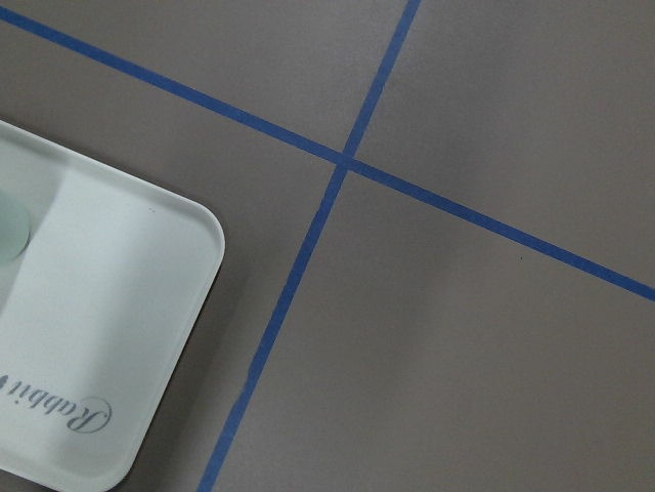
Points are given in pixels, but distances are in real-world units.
The straight-line distance between point [453, 456] and point [176, 85] is 14 inches.
The straight-line distance between point [538, 276] and point [597, 377] is 4 inches.
The straight-line distance between point [433, 467] and point [241, 137] is 12 inches.
From the lens, point [176, 85] is about 15 inches away.
